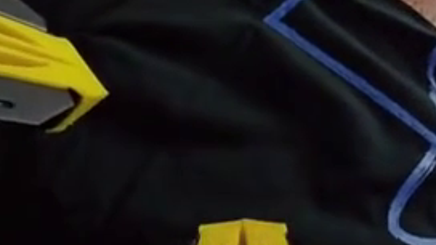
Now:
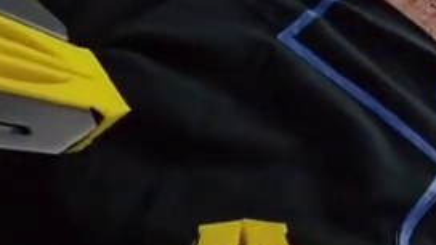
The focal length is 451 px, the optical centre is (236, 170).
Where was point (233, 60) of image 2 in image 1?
[217, 44]
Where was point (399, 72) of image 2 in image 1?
[389, 52]
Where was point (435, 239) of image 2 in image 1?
[426, 216]
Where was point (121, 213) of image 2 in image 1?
[107, 197]
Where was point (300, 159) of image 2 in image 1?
[286, 139]
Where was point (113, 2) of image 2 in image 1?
out of view
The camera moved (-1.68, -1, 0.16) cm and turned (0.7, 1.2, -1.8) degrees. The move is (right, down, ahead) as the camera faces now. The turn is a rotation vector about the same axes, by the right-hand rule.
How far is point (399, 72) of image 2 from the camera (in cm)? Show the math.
In image 1: (389, 52)
Lens distortion: too large to triangulate
Depth ≈ 43.5 cm
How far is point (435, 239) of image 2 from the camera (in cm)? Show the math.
In image 1: (426, 216)
Lens distortion: too large to triangulate
Depth ≈ 33.3 cm
